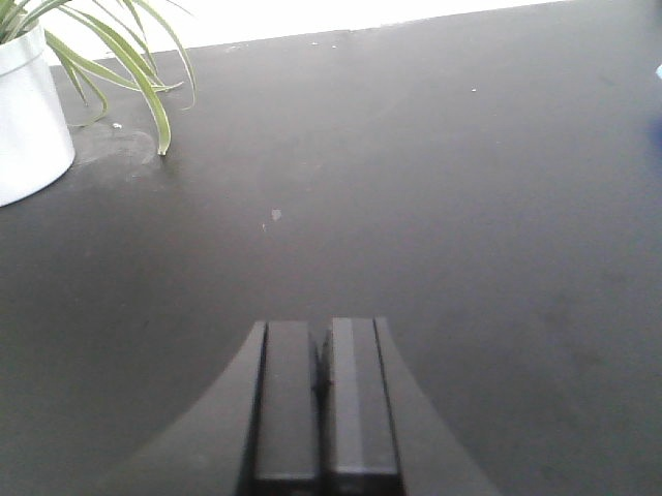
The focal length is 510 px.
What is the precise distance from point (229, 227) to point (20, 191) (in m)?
0.22

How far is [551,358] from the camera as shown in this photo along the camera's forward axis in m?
0.26

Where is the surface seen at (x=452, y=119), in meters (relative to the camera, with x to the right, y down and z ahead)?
(0.126, -0.103, 0.485)

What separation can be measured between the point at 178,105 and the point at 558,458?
0.52 m

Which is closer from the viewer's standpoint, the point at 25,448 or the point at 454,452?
the point at 454,452

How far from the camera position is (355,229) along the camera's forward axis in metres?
0.37

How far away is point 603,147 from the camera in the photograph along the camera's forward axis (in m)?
0.41

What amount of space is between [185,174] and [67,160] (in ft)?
0.44

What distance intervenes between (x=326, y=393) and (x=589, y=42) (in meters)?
0.64

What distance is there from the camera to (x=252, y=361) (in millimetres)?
102

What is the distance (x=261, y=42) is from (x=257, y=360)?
708mm

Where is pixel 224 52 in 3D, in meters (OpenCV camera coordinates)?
(-0.136, -0.250, 0.728)

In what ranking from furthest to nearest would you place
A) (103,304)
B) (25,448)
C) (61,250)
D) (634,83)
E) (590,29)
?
(590,29) > (634,83) > (61,250) > (103,304) > (25,448)

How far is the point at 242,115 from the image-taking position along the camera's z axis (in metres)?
0.55

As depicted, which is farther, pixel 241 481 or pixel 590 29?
pixel 590 29

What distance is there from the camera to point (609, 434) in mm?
223

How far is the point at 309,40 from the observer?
72.6 cm

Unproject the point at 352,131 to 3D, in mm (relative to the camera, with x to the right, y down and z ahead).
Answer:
(31, -92, 491)

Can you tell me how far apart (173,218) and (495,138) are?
281 mm

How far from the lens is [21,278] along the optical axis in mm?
368

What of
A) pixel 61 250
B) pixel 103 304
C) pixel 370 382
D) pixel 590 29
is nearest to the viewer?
pixel 370 382

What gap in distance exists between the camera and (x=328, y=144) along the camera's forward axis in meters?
0.48

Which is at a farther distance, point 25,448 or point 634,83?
point 634,83
